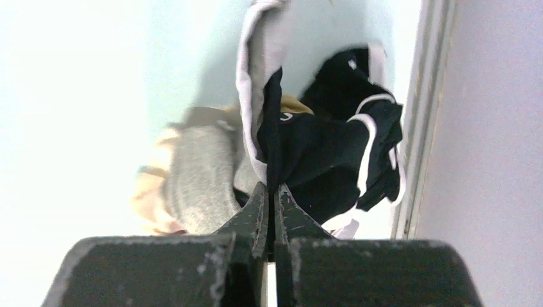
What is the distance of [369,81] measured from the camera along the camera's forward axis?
303 millimetres

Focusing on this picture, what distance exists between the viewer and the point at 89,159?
1.057 feet

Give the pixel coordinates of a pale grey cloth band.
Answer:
(256,57)

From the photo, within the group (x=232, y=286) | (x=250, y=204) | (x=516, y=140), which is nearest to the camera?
(x=232, y=286)

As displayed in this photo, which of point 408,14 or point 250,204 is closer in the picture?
point 250,204

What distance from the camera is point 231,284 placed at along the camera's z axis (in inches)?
1.27

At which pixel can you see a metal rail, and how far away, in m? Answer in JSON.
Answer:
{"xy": [426, 109], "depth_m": 0.368}

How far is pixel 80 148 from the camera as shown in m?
0.319

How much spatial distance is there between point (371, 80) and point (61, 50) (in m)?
0.353

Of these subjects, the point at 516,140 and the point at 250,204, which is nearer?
the point at 250,204

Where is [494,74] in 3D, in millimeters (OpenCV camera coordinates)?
(249, -90, 306)

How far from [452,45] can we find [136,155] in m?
0.433

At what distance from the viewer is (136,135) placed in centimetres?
32.3

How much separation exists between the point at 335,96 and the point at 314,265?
0.977ft

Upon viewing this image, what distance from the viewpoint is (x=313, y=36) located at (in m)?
0.325

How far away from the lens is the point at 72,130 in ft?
1.033

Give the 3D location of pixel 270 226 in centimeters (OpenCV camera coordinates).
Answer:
(-0.1, 2.3, 8.8)

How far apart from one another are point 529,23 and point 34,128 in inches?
21.23

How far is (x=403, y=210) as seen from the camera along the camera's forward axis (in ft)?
1.303
